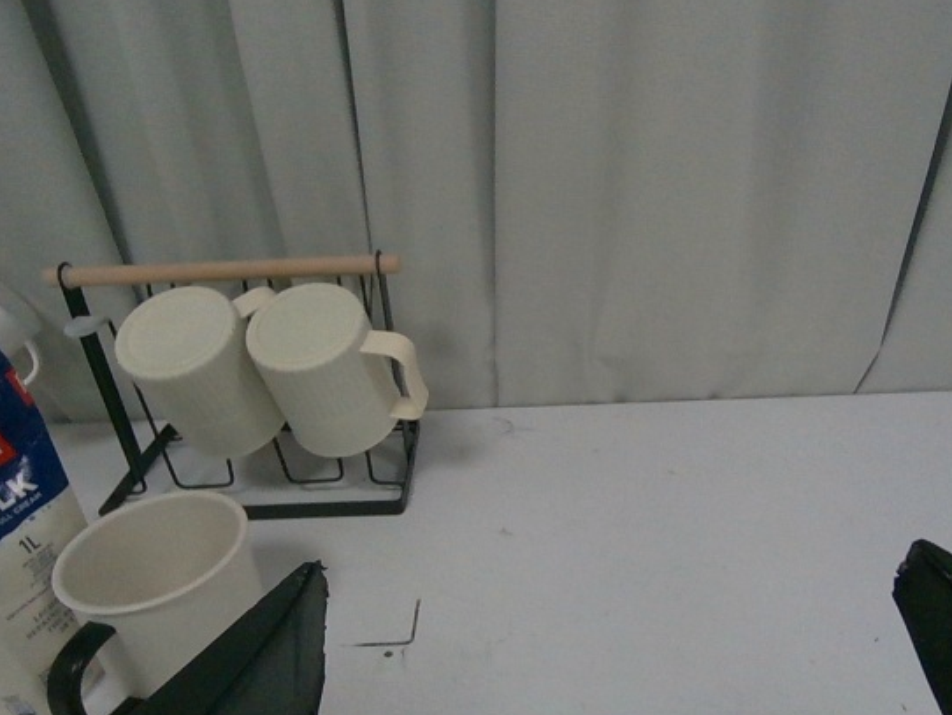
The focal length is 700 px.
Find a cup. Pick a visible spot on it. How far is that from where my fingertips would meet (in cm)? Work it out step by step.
Where the fingertips would meet: at (582, 566), depth ~ 10.0 cm
Cup: at (322, 361), depth ~ 41.6 cm
Forward = object depth - fingertip depth = 41.6 - 10.0 = 31.6 cm
Right of the fingertips ~ -13.0 cm
Down from the fingertips ~ -5.1 cm
Distance = sqrt(forward**2 + right**2 + down**2) = sqrt(31.6**2 + (-13.0)**2 + (-5.1)**2) = 34.5 cm
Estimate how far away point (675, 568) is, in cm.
46.6
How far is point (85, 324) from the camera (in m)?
0.447
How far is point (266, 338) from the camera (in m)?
0.427
